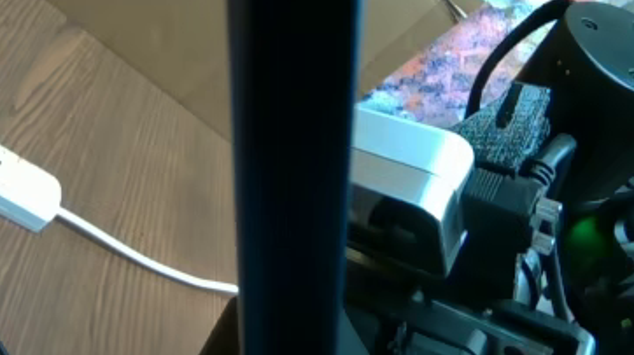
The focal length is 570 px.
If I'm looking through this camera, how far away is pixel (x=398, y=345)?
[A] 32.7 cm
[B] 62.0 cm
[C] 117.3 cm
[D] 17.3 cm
D
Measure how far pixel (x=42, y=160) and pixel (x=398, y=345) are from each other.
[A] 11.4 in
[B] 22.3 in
B
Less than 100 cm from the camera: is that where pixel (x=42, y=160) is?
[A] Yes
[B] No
A
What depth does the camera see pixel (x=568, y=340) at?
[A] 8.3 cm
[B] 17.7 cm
B
